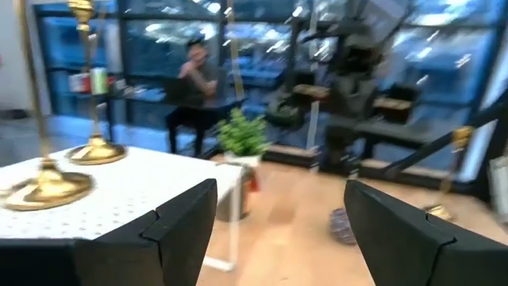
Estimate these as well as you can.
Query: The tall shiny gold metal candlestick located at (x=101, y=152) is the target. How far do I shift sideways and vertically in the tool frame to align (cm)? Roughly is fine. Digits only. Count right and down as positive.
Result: (-20, 6)
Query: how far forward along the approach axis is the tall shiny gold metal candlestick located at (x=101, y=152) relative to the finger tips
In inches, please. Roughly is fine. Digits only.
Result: 8
